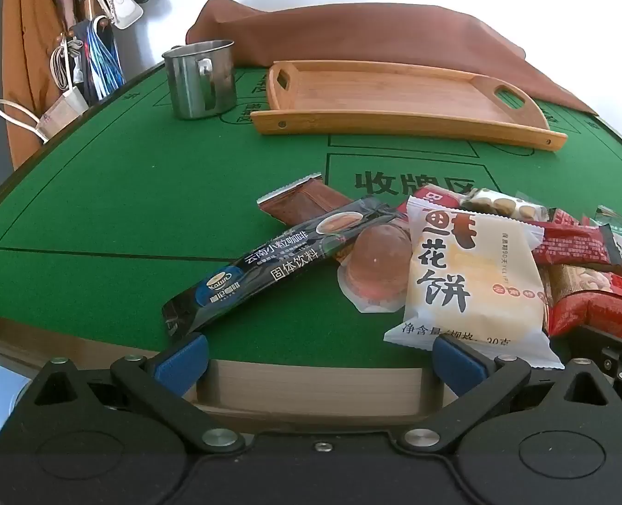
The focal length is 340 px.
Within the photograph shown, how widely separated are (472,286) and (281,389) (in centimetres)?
10.6

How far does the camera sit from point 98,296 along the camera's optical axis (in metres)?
0.195

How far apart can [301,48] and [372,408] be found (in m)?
0.613

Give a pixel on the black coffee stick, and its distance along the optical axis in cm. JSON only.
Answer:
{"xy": [269, 263], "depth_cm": 19.0}

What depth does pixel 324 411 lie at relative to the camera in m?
0.135

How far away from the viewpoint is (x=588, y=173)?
31.8 centimetres

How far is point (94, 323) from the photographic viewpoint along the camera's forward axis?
0.181 meters

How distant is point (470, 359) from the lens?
10.0cm

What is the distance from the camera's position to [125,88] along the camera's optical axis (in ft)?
1.812

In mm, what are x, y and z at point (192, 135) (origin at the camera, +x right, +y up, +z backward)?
(-135, 132, -361)

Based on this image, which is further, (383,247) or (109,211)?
(109,211)

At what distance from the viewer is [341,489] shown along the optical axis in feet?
0.150

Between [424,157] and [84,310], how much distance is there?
31.7cm

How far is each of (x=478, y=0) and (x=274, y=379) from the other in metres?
1.197

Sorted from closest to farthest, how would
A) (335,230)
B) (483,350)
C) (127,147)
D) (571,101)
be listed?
(483,350) → (335,230) → (127,147) → (571,101)

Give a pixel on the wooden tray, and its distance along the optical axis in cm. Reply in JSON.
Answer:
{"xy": [399, 97], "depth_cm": 42.2}

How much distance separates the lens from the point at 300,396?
14.1 centimetres

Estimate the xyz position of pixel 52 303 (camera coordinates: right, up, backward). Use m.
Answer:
(-0.182, -0.036, -0.190)

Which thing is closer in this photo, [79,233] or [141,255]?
[141,255]
